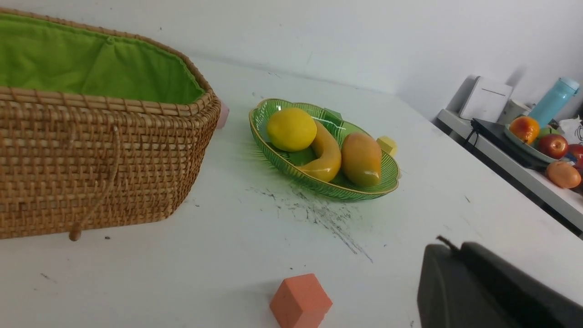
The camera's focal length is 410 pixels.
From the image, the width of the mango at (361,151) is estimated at 2.2in.
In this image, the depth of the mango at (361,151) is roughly 23.1in.
